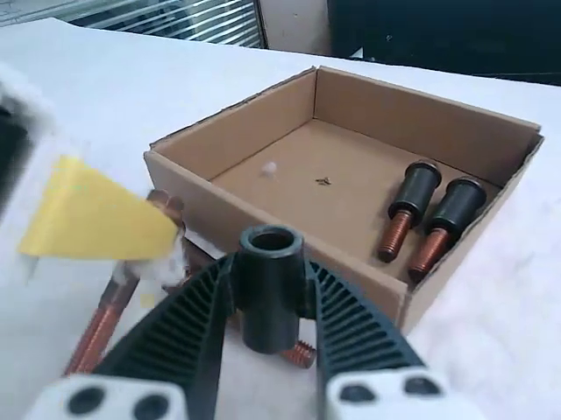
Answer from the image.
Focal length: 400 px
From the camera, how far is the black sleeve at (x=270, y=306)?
12.0 centimetres
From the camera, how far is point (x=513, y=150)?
24.2 centimetres
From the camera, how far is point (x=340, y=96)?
31.7 centimetres
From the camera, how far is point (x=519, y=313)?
18.5 centimetres
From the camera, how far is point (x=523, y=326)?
17.9 centimetres
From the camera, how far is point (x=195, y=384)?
8.2 centimetres
